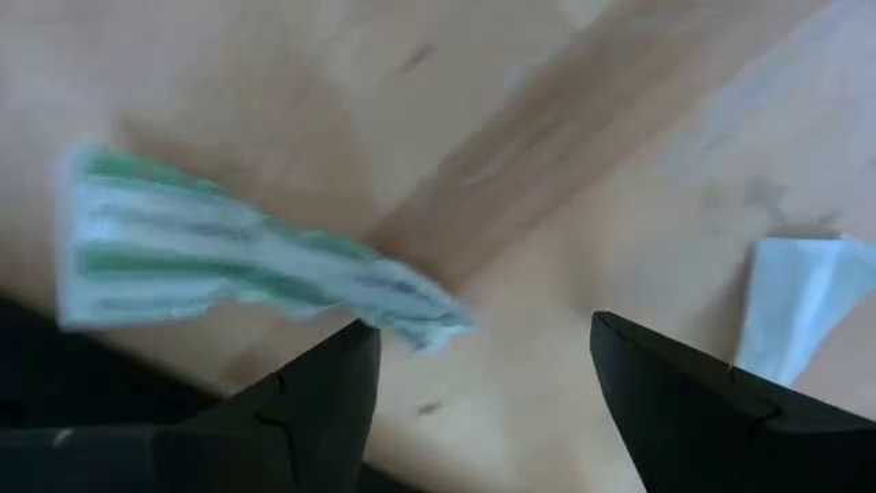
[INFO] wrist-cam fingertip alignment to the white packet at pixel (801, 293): right by 8 centimetres, then up by 1 centimetre
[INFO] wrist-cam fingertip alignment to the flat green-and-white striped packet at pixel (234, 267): left by 5 centimetres, then up by 2 centimetres
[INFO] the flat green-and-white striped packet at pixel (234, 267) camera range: 9 centimetres
